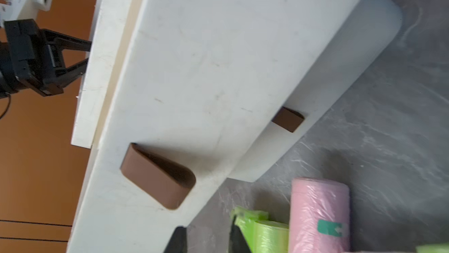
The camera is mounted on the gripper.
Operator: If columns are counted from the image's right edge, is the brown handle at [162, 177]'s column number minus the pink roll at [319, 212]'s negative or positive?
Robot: Positive.
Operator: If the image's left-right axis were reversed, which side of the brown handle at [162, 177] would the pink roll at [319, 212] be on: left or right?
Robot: Left.
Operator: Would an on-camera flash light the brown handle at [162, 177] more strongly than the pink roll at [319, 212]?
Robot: Yes.
